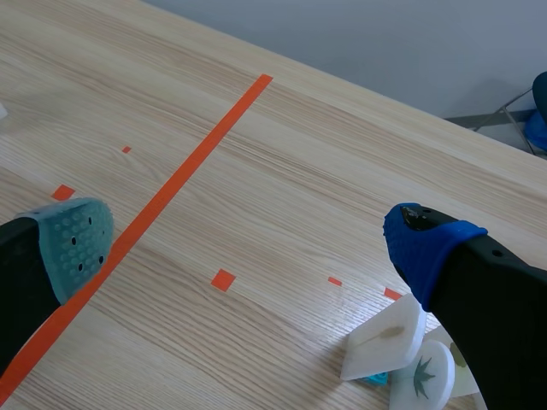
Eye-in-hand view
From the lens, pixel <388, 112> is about 0.52 meters away.
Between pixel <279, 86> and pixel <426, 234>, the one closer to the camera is pixel <426, 234>.
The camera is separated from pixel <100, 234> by 0.10 meters.
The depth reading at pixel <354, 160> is 0.46 meters.
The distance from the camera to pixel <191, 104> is 0.48 meters.
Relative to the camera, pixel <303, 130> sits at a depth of 0.48 meters.
